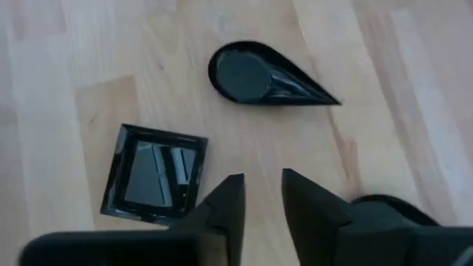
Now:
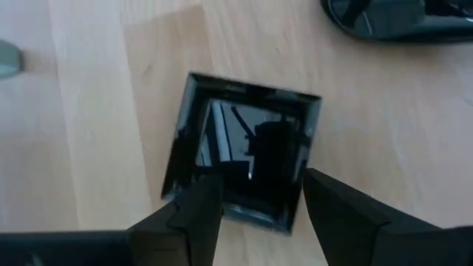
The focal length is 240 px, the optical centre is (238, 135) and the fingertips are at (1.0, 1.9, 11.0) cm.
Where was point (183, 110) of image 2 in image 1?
[118, 149]
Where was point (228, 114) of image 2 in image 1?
[149, 151]
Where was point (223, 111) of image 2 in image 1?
[146, 149]
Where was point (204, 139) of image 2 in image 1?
[133, 167]
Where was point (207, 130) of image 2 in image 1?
[134, 162]
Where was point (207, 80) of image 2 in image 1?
[135, 128]
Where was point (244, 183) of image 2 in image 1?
[161, 197]
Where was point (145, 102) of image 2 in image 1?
[89, 143]
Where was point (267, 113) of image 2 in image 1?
[176, 148]
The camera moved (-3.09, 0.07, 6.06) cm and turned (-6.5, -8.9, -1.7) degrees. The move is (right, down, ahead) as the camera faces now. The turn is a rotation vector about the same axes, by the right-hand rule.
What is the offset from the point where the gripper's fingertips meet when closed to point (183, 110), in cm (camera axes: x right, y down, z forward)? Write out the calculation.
In image 1: (118, 149)
Lens distortion: small, but the shift is too small to rely on once the turn is undone
Estimated depth ≈ 12.2 cm
Right of the camera = (x − centre x) × depth ÷ focal length = (183 − 238) × 12.2 ÷ 240 = -2.8 cm
Down from the camera = (y − centre y) × depth ÷ focal length = (110 − 135) × 12.2 ÷ 240 = -1.3 cm
From the fingertips = (right, down, depth) − fingertips = (-2.8, -1.3, 12.2) − (1.0, 1.9, 11.0) = (-3.8, -3.2, 1.2) cm
Would the fingertips close on that exact spot? no
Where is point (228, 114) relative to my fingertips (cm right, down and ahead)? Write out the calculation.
In image 1: (149, 151)
Lens distortion: small
With the camera's turn undone = (149, 151) rotated by (6.5, 8.9, 1.7) degrees = (189, 122)
Shift in x = 189 − 228 = -39 px
Pixels from centre = 189 − 238 = -49 px
Depth = (focal length × move right − pixels from centre × move ahead) ÷ shift = (240 × (-3.09) − (-49) × 6.06) ÷ (-39) = (-741.6 − (-296.94)) ÷ (-39) = -444.66 ÷ (-39) = 11.4 cm
Right of the camera = (x − centre x) × depth ÷ focal length = (228 − 238) × 11.4 ÷ 240 = -0.5 cm
Down from the camera = (y − centre y) × depth ÷ focal length = (114 − 135) × 11.4 ÷ 240 = -1.0 cm
From the fingertips = (right, down, depth) − fingertips = (-0.5, -1.0, 11.4) − (1.0, 1.9, 11.0) = (-1.5, -2.9, 0.4) cm
Would the fingertips close on that exact spot? no
